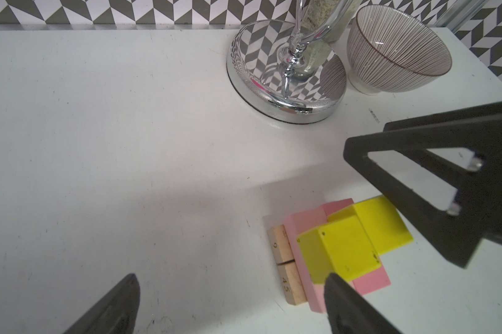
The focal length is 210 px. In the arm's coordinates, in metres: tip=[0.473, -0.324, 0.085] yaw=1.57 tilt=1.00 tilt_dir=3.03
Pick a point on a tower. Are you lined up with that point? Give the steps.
Tower: at (351, 245)
Going straight down, the gripper lands at: (211, 290)
Gap right in the picture ≈ 0.073 m
Gap up in the picture ≈ 0.020 m
Picture right, in the arm's axes = (cos(yaw), sin(yaw)) = (cos(1.57), sin(1.57)) = (0.001, 1.000)
Picture up, in the arm's axes = (-sin(yaw), cos(yaw)) = (-1.000, 0.001)
Move = gap right × picture right + gap up × picture up = 0.073 × (0.001, 1.000) + 0.020 × (-1.000, 0.001) = (-0.020, 0.073) m
Goal = tip + move = (0.473, -0.324) + (-0.020, 0.073) = (0.453, -0.251) m
Distance to move = √((-0.020)² + 0.073²) = 0.076 m
Lined up (within 0.02 m)? 0.076 ≥ 0.02, so no
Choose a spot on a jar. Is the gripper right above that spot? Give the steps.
Jar: at (326, 2)
Going straight down, the gripper lands at: (211, 290)
Gap right in the picture ≈ 0.136 m
Gap up in the picture ≈ 0.313 m
Picture right, in the arm's axes = (cos(yaw), sin(yaw)) = (cos(1.57), sin(1.57)) = (0.001, 1.000)
Picture up, in the arm's axes = (-sin(yaw), cos(yaw)) = (-1.000, 0.001)
Move = gap right × picture right + gap up × picture up = 0.136 × (0.001, 1.000) + 0.313 × (-1.000, 0.001) = (-0.313, 0.136) m
Goal = tip + move = (0.473, -0.324) + (-0.313, 0.136) = (0.160, -0.188) m
Distance to move = √((-0.313)² + 0.136²) = 0.341 m
Lined up (within 0.02 m)? 0.341 ≥ 0.02, so no
